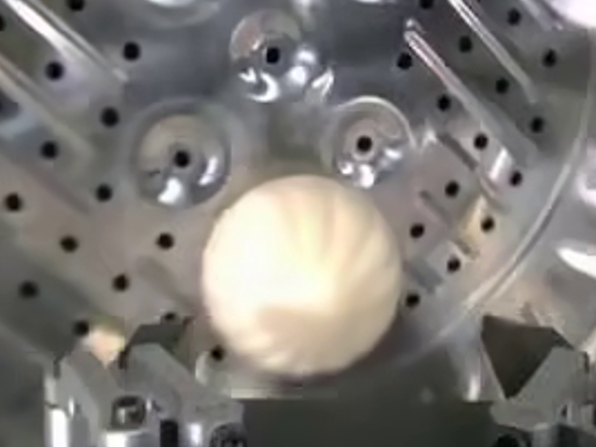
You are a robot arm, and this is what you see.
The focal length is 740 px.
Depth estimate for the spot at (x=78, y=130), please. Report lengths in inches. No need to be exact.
approximately 10 in

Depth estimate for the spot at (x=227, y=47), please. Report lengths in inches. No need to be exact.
approximately 10 in

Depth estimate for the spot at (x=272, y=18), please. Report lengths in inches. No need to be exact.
approximately 11 in

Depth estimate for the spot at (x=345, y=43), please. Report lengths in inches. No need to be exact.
approximately 11 in

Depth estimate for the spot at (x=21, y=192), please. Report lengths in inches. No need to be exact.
approximately 10 in

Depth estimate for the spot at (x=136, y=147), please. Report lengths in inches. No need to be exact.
approximately 11 in

